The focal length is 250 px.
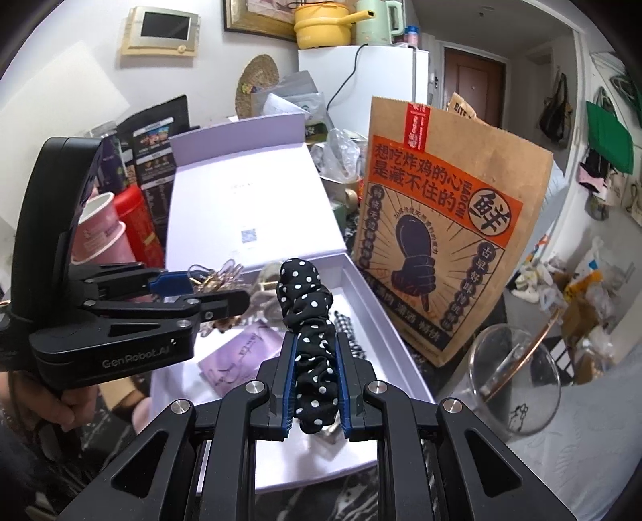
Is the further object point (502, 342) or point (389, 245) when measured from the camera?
point (389, 245)

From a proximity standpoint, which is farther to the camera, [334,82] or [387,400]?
[334,82]

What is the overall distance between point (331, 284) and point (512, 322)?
141.0 cm

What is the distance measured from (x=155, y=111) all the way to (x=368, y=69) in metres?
0.75

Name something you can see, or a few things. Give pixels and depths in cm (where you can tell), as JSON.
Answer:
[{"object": "brown paper bag", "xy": [450, 241], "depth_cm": 17.4}, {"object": "black polka-dot scrunchie", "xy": [307, 317], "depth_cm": 11.7}, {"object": "glass", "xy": [518, 385]}]

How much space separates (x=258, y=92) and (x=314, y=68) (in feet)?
1.40

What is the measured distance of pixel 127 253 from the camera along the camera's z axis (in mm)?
236

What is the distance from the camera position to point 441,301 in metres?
0.20

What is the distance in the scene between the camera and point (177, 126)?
0.999 feet

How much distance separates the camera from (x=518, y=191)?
0.362ft

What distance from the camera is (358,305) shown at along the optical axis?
0.904 feet

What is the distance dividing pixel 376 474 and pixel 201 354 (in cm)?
22.2

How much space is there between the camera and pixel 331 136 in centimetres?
40.4

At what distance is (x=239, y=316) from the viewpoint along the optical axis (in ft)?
0.56

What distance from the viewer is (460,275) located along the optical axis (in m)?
0.18

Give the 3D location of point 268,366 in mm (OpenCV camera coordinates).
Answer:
(-19, 37, 93)

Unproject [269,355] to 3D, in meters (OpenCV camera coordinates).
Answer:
(-0.047, 0.082, 0.235)

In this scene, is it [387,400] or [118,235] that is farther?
[118,235]
